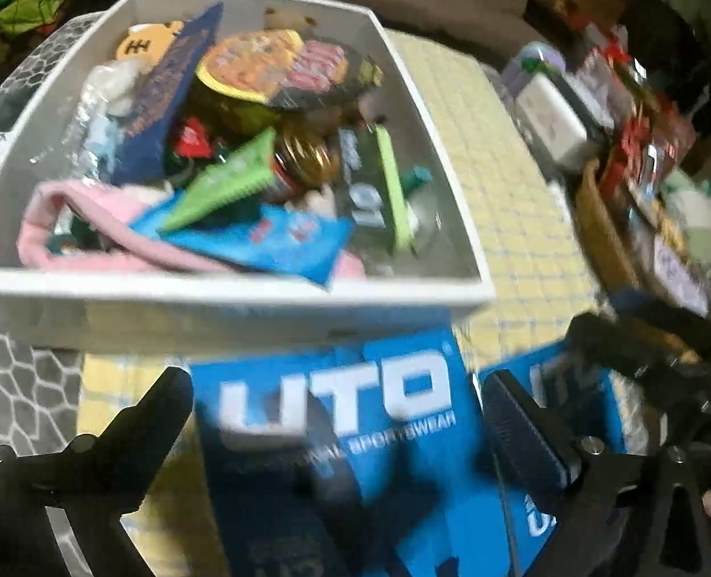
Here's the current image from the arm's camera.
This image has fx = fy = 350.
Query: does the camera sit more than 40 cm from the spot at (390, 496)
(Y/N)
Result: N.
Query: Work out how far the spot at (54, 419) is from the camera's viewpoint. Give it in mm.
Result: 169 mm.
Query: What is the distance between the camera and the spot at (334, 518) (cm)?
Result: 15.7 cm.
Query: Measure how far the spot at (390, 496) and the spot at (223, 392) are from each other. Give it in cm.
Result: 10.8 cm.
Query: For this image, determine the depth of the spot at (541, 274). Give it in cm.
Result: 38.0 cm.
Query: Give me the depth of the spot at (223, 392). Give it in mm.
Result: 172 mm.
